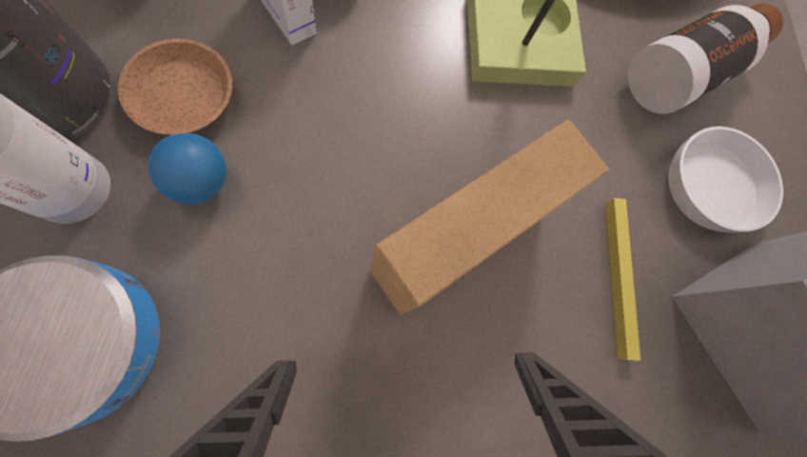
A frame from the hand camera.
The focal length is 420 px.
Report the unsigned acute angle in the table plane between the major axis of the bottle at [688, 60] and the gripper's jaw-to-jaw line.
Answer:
29 deg.
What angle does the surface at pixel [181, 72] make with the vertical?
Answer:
90 deg.
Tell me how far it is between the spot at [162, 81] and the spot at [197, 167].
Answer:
8.7 cm.
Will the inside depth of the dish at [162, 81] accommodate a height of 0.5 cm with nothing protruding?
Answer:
Yes.
